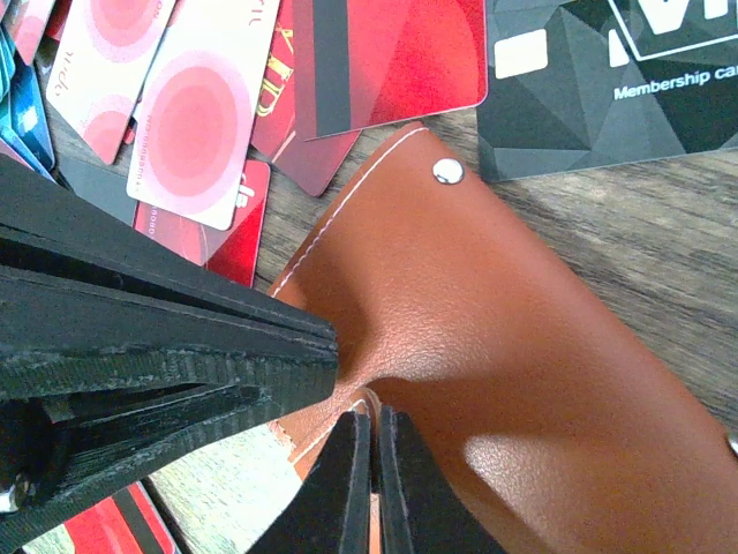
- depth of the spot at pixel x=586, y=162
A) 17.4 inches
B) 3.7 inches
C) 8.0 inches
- B
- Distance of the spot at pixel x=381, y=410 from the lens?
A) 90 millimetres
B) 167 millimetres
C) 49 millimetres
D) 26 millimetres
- A
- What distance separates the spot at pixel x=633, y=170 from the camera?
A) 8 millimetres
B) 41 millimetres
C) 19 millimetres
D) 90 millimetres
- D
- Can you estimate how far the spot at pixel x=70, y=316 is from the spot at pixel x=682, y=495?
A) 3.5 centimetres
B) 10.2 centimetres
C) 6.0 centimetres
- B
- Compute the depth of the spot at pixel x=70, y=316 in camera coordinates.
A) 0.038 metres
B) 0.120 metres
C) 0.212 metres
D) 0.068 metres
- D
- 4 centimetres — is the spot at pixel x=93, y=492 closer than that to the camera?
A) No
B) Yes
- A
